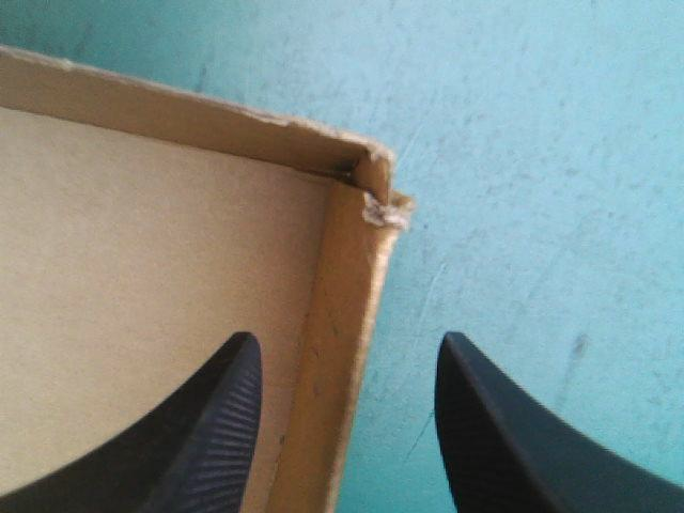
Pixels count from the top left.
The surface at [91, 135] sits 21 cm from the camera.
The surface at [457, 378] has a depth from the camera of 10 cm.
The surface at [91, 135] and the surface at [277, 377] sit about 13 cm from each other.
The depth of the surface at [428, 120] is 22 cm.
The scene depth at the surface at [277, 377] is 23 cm.
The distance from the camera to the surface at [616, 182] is 23 cm.
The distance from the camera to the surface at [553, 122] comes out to 23 cm.
